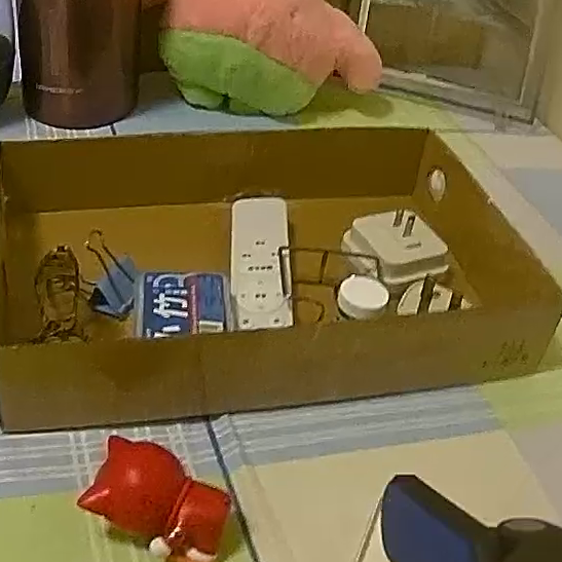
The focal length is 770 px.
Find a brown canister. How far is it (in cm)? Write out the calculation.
Pixel: (77, 17)
Endpoints: (17, 13), (140, 13)
Size in pixels = 140 - 17 = 123 px
Actual size: about 10.6 cm
Distance from the camera = focal length * actual size / size in pixels = 770 * 10.6 / 123 = 66.4 cm
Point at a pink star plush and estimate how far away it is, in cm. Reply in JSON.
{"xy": [268, 2], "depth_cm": 62.4}
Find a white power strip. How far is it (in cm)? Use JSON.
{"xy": [260, 264], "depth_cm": 50.1}
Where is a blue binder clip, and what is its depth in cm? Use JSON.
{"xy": [113, 285], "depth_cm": 47.7}
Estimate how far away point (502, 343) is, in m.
0.432
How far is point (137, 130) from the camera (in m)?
0.674
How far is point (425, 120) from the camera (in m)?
0.727
